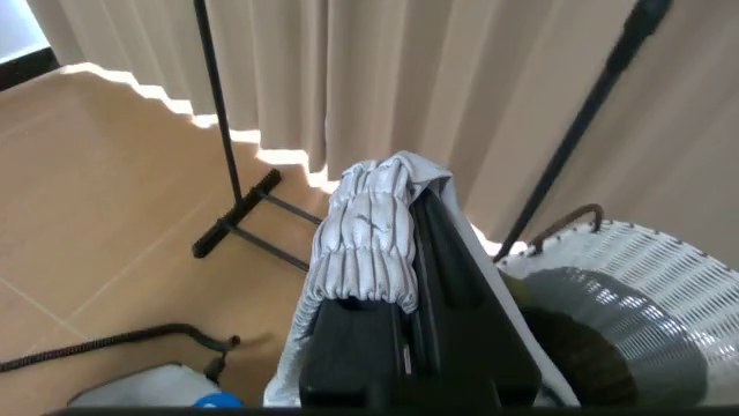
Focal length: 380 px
1. Tell me the distance from the viewpoint to pixel (113, 199).
Maybe 114.4 cm.
2. What distance is pixel (156, 326) from the camera at?
It's 90.1 cm away.
3. From this vantage point, how far off is pixel (285, 65)?
The depth is 99.3 cm.
4. Is pixel (158, 34) further away from the camera than pixel (382, 97)? Yes or no?
Yes.
5. What's the depth to pixel (262, 134)?
Estimated at 123.8 cm.
6. What depth does the camera see pixel (23, 151) at?
That's 124.3 cm.
